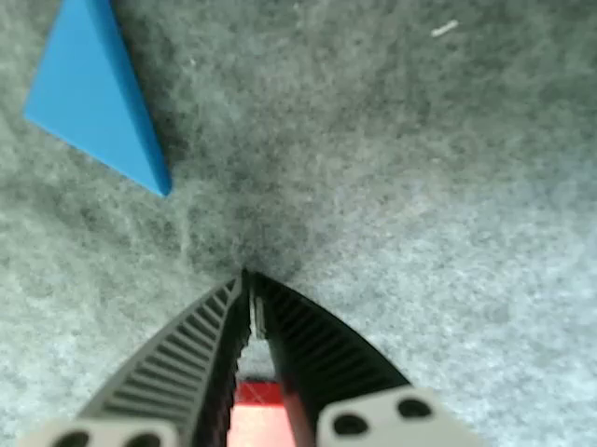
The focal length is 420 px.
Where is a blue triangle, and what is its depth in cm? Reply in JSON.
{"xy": [98, 98], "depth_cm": 8.6}
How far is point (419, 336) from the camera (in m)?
0.120
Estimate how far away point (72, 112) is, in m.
0.088
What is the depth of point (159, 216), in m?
0.111
